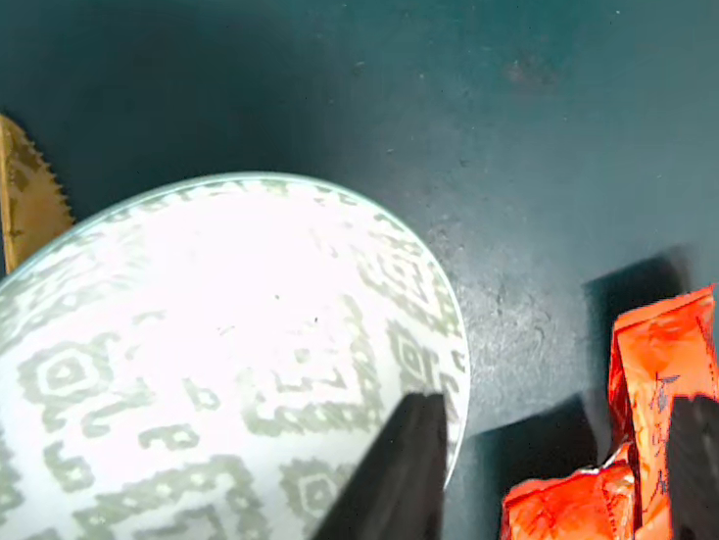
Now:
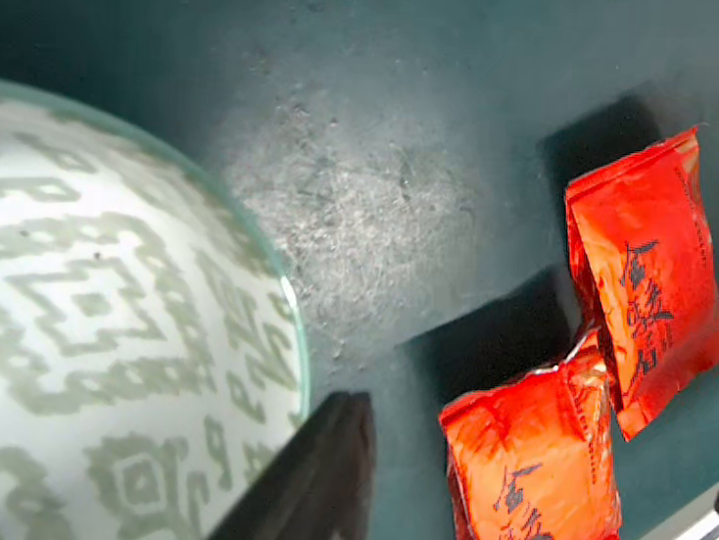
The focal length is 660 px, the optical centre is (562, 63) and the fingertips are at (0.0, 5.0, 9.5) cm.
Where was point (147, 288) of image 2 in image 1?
[343, 348]
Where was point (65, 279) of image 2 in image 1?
[290, 335]
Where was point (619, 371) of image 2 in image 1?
[642, 488]
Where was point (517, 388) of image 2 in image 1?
[565, 484]
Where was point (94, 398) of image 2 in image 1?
[291, 427]
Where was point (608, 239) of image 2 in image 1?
[643, 368]
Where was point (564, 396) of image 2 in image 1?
[599, 500]
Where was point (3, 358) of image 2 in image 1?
[240, 387]
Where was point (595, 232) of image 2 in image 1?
[633, 360]
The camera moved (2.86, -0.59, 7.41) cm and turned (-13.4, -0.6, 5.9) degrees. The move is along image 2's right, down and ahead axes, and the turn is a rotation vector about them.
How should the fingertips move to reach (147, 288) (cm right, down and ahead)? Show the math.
In image 1: (343, 348)
Lens distortion: small
Corrected for the turn = (343, 348) rotated by (13.4, 0.6, -5.9) degrees = (386, 197)
Disparity in x = 386 − 147 = 239 px
Pixels from centre = 386 − 562 = -176 px
Depth = (focal length × move right − pixels from centre × move ahead) ÷ disparity = (660 × 2.86 − (-176) × 7.41) ÷ 239 = (1887.6 − (-1304.16)) ÷ 239 = 3191.76 ÷ 239 = 13.4 cm
Right of the camera ≈ -8.5 cm
Down from the camera ≈ 4.3 cm
From the fingertips = (right, down, depth) − fingertips = (-8.5, 4.3, 13.4) − (0.0, 5.0, 9.5) = (-8.5, -0.7, 3.9) cm
If I closed now, would that point be between the fingertips? no
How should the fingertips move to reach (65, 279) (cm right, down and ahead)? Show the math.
In image 1: (290, 335)
Lens distortion: small
Corrected for the turn = (290, 335) rotated by (13.4, 0.6, -5.9) degrees = (336, 191)
Disparity in x = 336 − 65 = 271 px
Pixels from centre = 336 − 562 = -226 px
Depth = (focal length × move right − pixels from centre × move ahead) ÷ disparity = (660 × 2.86 − (-226) × 7.41) ÷ 271 = (1887.6 − (-1674.66)) ÷ 271 = 3562.26 ÷ 271 = 13.1 cm
Right of the camera ≈ -9.9 cm
Down from the camera ≈ 4.0 cm
From the fingertips = (right, down, depth) − fingertips = (-9.9, 4.0, 13.1) − (0.0, 5.0, 9.5) = (-9.9, -1.0, 3.6) cm
If I closed now, would that point be between the fingertips? no
